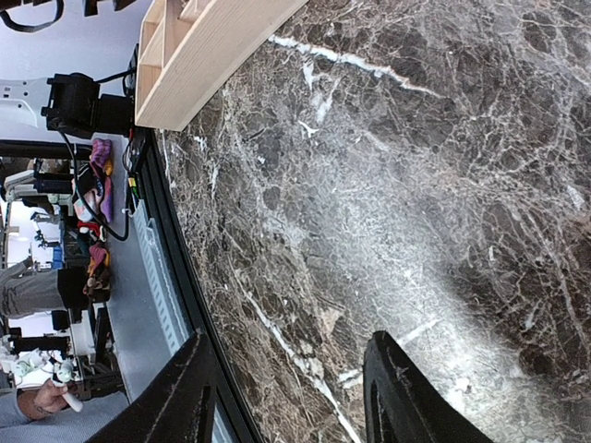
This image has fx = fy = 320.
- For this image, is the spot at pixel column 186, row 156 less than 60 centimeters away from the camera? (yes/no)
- Yes
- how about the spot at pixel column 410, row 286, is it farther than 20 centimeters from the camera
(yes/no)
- No
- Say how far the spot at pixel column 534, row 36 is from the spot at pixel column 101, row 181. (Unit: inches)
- Around 27.6 inches
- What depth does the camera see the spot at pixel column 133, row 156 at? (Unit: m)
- Around 0.425 meters
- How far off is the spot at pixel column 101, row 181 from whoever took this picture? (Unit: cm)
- Around 58.7 centimeters
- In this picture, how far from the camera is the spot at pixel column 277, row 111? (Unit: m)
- Around 0.199 meters
